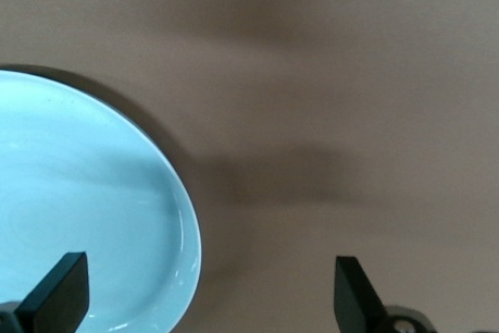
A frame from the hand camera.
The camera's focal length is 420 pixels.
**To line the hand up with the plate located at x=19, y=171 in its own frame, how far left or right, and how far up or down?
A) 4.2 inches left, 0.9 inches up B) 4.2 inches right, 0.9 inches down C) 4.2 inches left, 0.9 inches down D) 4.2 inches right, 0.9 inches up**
A

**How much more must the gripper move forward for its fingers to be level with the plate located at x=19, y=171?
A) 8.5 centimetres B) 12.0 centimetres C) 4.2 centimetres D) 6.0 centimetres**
D

